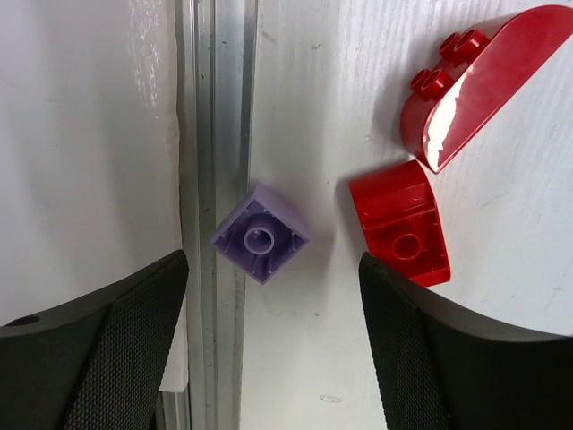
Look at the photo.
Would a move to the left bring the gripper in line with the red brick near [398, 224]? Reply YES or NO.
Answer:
NO
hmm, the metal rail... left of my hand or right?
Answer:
left
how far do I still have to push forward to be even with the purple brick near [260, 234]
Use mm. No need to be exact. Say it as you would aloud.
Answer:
fourteen millimetres
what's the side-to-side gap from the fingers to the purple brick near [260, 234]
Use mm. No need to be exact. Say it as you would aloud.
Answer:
left: six millimetres
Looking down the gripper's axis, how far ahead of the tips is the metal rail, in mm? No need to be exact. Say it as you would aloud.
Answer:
fifty-four millimetres
